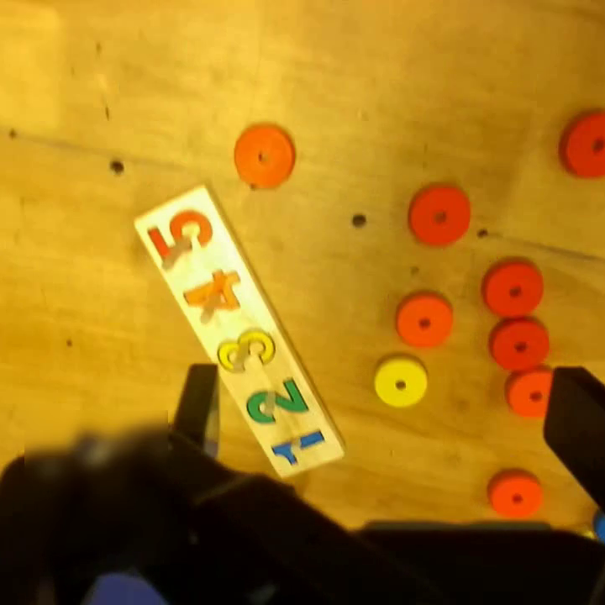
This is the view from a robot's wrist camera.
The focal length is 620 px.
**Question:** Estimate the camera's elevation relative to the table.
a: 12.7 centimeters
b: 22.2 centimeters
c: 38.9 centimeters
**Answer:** c

